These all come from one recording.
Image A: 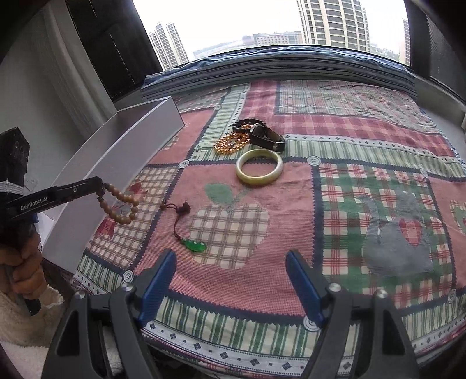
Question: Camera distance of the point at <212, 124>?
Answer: 16.7 inches.

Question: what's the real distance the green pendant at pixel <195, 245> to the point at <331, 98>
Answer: 19.7 inches.

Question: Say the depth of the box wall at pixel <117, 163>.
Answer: 12.6 inches.

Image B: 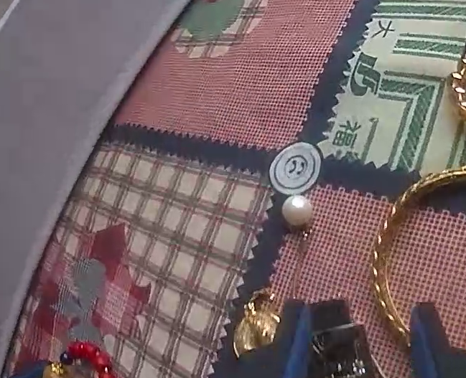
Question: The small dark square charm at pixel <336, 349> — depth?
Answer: 5.4 inches.

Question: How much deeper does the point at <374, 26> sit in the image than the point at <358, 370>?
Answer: 1.9 inches.

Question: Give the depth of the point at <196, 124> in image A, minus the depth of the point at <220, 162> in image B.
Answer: 9.1 inches.

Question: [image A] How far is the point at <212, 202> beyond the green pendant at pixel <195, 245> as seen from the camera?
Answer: 1.5 inches.

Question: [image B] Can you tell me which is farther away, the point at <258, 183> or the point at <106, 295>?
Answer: The point at <106, 295>.

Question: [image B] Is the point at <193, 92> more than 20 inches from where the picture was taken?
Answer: No.

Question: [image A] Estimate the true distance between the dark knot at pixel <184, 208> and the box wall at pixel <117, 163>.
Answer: 7.7 inches.

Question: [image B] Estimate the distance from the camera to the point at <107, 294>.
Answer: 9.0 inches.

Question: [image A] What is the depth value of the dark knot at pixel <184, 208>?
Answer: 11.0 inches.

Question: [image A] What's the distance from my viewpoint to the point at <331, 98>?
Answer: 15.0 inches.

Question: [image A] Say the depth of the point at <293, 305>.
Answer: 6.3 inches.

